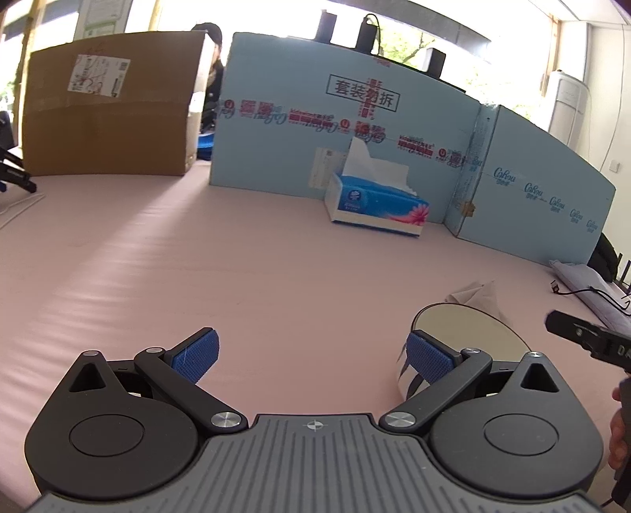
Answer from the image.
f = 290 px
Input: Quick check: how far is the spot seen at (469, 329) from the brown carton seen at (110, 107) (m)? No need to be exact.
Output: I get 0.63m.
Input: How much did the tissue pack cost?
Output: Can't tell from the photo.
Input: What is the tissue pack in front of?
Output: The tissue pack is in front of a light blue cardboard box.
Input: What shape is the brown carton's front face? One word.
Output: Rectangular
